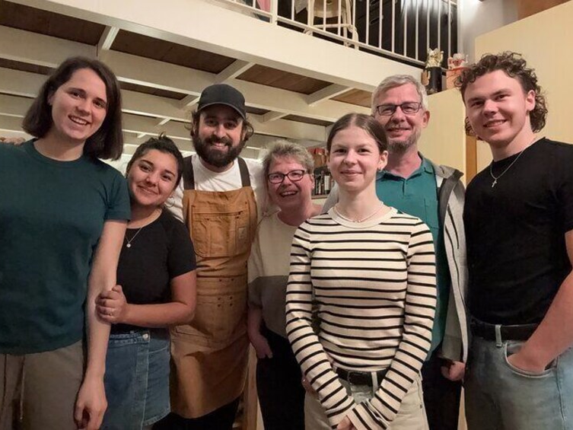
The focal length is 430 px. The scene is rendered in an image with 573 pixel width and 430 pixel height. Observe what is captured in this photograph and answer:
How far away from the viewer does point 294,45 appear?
2.87m

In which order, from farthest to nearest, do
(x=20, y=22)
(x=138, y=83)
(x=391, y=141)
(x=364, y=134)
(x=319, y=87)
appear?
1. (x=319, y=87)
2. (x=138, y=83)
3. (x=20, y=22)
4. (x=391, y=141)
5. (x=364, y=134)

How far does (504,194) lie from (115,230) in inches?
39.5

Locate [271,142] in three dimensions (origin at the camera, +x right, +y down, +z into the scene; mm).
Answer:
(-58, -274, 1638)

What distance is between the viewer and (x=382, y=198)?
1.33 metres

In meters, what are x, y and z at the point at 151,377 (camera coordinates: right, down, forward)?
(-0.38, 0.46, 1.21)

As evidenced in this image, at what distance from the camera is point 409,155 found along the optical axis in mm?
1393

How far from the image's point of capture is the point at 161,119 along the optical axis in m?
4.78

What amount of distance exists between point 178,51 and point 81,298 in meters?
2.49

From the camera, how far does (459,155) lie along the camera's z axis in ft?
8.80

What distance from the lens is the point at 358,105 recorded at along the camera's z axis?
4.42m

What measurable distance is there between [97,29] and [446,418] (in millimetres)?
2856

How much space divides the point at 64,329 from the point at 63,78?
619mm

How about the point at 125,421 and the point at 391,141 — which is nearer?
the point at 125,421

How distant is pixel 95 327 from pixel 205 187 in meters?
0.65

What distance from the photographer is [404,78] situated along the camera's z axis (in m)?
1.41

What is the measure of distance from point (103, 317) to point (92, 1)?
1.82 meters

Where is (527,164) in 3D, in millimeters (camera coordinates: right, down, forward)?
(616, -130, 1120)

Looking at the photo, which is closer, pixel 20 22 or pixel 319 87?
pixel 20 22

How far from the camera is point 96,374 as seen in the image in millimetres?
1029

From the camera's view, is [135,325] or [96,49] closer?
[135,325]

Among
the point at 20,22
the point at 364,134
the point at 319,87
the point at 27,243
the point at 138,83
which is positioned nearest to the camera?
the point at 27,243

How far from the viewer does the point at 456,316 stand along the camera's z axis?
1211mm
